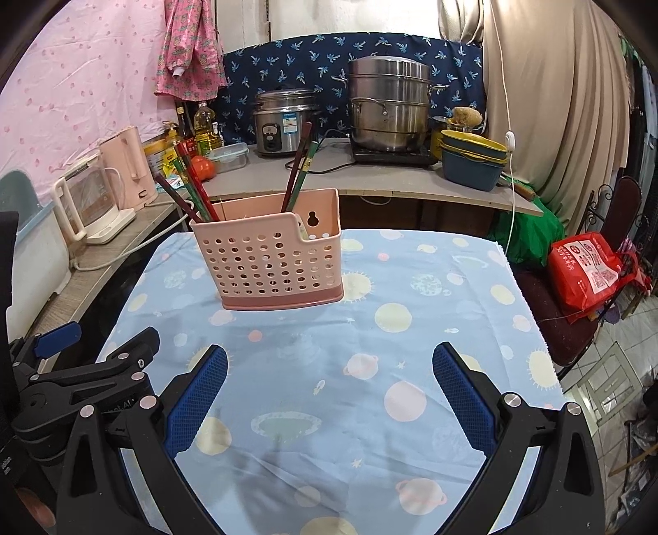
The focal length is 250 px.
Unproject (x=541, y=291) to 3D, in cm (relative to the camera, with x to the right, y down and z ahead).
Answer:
(78.2, 5.3, 70.4)

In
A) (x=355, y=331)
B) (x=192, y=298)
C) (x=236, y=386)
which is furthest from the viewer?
(x=192, y=298)

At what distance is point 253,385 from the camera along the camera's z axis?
0.268m

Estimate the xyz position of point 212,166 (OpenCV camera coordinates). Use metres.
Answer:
(-0.394, -0.365, 0.726)

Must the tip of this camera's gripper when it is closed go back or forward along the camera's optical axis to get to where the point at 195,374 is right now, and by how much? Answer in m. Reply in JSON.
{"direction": "back", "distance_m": 0.052}

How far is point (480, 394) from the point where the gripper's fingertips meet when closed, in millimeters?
79

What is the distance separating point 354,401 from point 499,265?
0.375 metres

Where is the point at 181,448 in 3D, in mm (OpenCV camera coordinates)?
(-48, 55, 57)

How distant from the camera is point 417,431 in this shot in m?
0.216

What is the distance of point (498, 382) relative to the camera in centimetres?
24.2

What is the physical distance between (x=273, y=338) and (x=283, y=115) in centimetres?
76.6

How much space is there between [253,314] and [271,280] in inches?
2.52

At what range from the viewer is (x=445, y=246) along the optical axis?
0.457 m

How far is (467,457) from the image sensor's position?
183 mm

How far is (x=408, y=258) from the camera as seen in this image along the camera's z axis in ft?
1.414

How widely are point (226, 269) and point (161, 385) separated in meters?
0.185

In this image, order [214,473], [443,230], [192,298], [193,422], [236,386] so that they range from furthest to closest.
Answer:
1. [443,230]
2. [192,298]
3. [236,386]
4. [214,473]
5. [193,422]

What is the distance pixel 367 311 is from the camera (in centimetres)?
34.6

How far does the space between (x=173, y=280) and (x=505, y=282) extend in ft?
2.005

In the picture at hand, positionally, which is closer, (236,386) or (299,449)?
(299,449)

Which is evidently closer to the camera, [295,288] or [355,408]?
[355,408]

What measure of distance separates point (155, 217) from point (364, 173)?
0.584 meters

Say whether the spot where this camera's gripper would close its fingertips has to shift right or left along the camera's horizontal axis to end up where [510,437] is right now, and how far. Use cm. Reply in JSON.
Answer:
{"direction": "right", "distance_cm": 4.7}

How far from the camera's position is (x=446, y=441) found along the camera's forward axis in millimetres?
202

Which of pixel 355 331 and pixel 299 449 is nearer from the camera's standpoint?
pixel 299 449

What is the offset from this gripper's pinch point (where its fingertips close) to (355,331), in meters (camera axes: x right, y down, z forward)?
(0.031, 0.034, 0.193)

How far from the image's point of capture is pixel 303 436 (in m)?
0.223
